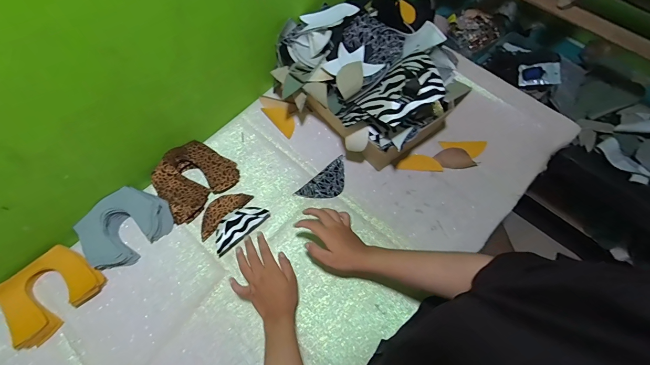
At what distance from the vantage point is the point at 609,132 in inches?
32.58

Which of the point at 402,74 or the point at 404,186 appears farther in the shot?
the point at 404,186

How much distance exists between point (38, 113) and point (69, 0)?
0.159 m

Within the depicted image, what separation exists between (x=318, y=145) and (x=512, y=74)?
0.597 meters

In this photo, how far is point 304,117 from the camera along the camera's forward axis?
0.767 m

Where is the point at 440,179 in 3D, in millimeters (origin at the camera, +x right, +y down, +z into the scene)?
(250, -7, 693)

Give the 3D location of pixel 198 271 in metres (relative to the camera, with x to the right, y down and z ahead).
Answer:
(-0.247, 0.174, 0.623)

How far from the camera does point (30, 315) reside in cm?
57.3

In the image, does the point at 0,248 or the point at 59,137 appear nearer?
the point at 59,137

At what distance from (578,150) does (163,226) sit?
1012 millimetres

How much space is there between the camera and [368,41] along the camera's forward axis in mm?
670

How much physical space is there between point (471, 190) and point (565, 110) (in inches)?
17.24

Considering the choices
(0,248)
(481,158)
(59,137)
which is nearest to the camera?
(59,137)

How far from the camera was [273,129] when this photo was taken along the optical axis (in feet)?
2.490

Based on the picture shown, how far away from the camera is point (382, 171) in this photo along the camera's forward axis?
2.348 feet

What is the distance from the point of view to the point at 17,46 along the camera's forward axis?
1.247ft

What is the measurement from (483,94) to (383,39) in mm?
299

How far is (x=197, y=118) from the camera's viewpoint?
0.679m

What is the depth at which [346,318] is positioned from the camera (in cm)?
58.5

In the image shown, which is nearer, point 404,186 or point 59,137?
point 59,137

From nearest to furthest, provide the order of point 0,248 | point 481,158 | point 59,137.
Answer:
point 59,137 → point 0,248 → point 481,158

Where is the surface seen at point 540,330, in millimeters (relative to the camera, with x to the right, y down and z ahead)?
(166, 114, 246)

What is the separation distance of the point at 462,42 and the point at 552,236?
0.901 metres
